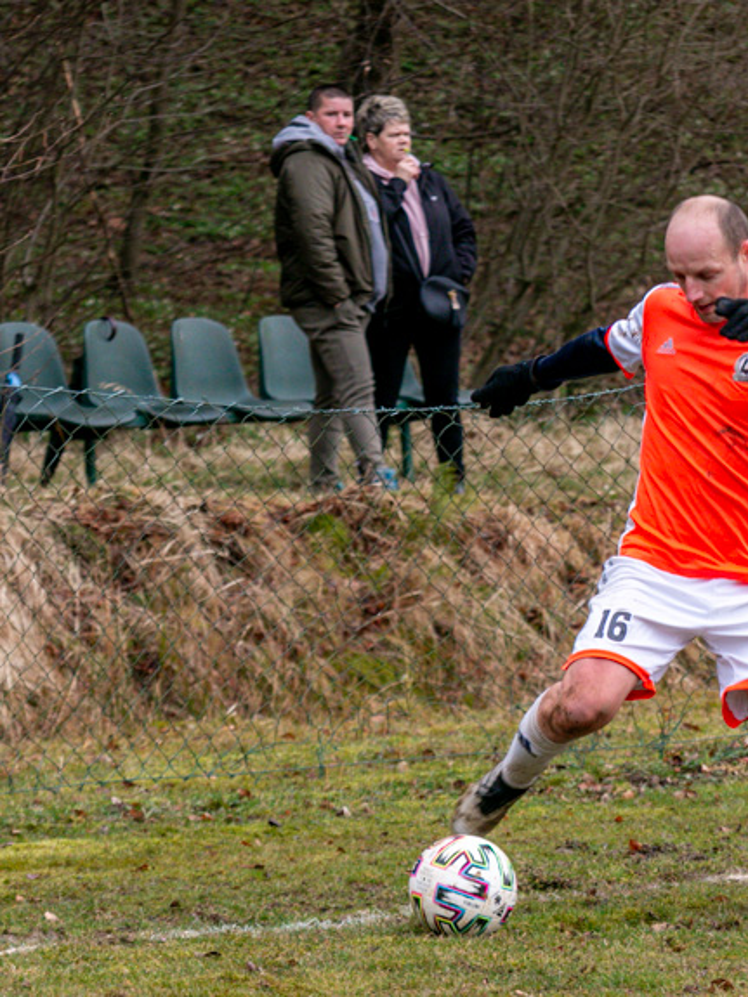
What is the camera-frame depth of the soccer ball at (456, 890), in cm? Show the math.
Edges: (408, 885), (518, 885)
Physical size parallel to the image plane ≈ 29.4 cm
Size in pixels = 518 − 408 = 110 px
Focal length ≈ 3350 px
Depth = focal length × physical size ÷ size in pixels = 3350 × 29.4 ÷ 110 = 895.4 cm
